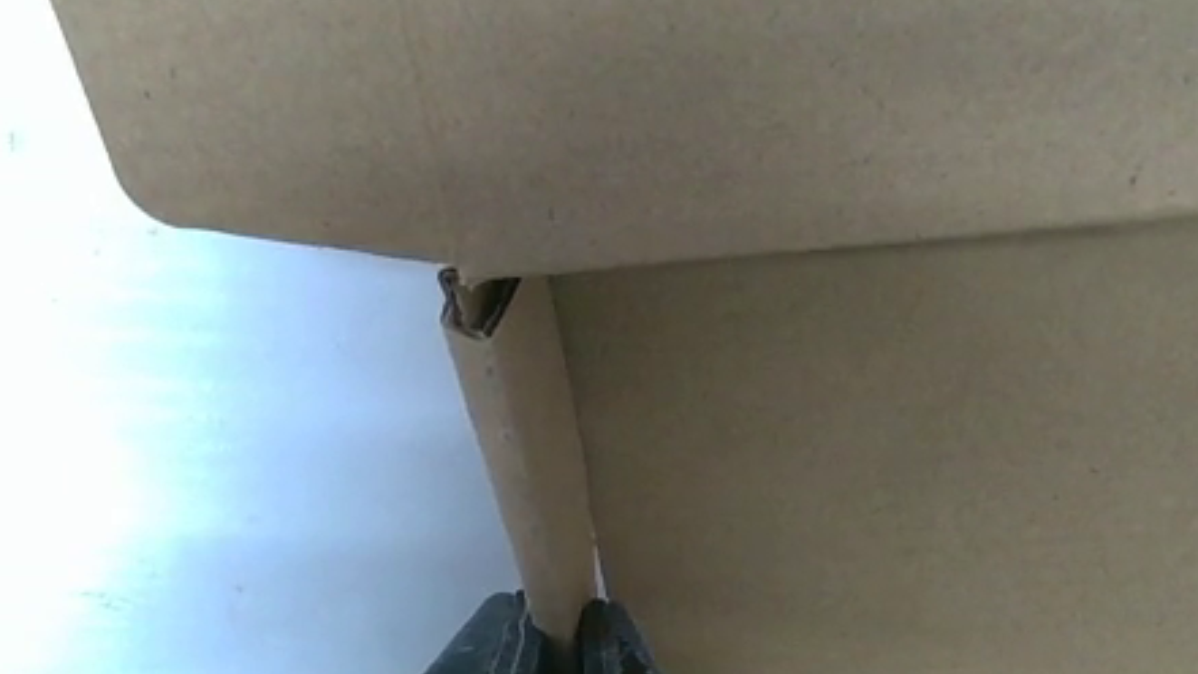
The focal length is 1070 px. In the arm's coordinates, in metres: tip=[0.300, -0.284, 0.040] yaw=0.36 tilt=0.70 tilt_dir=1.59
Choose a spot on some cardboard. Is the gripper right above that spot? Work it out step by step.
Cardboard: pixel (1058, 517)
Going straight down, the gripper lands at: (564, 602)
Error right in the picture ≈ 0.063 m
Error up in the picture ≈ 0.014 m
Picture right, in the arm's axes = (cos(yaw), sin(yaw)) = (cos(0.36), sin(0.36)) = (0.936, 0.352)
Picture up, in the arm's axes = (-sin(yaw), cos(yaw)) = (-0.352, 0.936)
Move = error right × picture right + error up × picture up = 0.063 × (0.936, 0.352) + 0.014 × (-0.352, 0.936) = (0.054, 0.035) m
New position = tip + move = (0.300, -0.284) + (0.054, 0.035) = (0.354, -0.249) m
Distance to move = √(0.054² + 0.035²) = 0.064 m
Lined up (within 0.02 m)? 0.064 ≥ 0.02, so no
